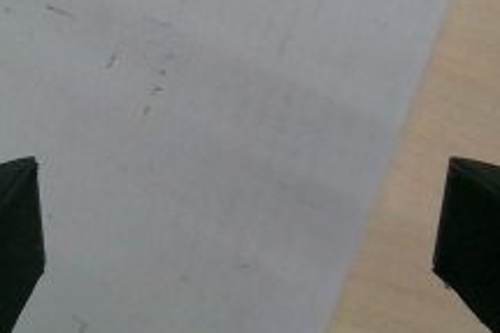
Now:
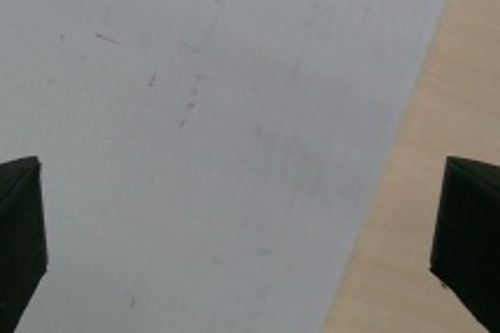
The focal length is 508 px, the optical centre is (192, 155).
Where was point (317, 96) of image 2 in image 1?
[307, 79]
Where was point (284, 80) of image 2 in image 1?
[268, 60]
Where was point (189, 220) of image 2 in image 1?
[152, 226]
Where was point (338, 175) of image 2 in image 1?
[332, 174]
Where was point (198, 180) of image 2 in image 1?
[164, 178]
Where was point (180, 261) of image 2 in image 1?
[140, 277]
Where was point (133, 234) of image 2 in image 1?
[85, 243]
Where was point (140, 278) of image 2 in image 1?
[92, 297]
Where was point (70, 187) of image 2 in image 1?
hidden
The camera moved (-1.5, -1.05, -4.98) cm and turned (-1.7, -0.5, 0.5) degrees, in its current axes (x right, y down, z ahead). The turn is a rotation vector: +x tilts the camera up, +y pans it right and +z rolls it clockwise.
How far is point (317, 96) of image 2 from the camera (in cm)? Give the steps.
Match in image 1: (307, 79)
Lens distortion: small
Without the rotation = (307, 79) rotated by (1.7, 0.5, -0.5) degrees = (312, 62)
Shift in y = 62 - 96 = -34 px
Pixels from centre = 62 - 155 = -93 px
Depth = (focal length * move down - pixels from centre * move ahead) / shift = (508 * (-1.05) - (-93) * (-4.98)) / (-34) = (-533.4 - 463.14) / (-34) = -996.54 / (-34) = 29.3 cm
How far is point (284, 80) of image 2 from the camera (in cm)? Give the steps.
Match in image 1: (268, 60)
Lens distortion: small
Without the rotation = (268, 60) rotated by (1.7, 0.5, -0.5) degrees = (272, 43)
Shift in y = 43 - 80 = -37 px
Pixels from centre = 43 - 155 = -112 px
Depth = (focal length * move down - pixels from centre * move ahead) / shift = (508 * (-1.05) - (-112) * (-4.98)) / (-37) = (-533.4 - 557.76) / (-37) = -1091.16 / (-37) = 29.5 cm
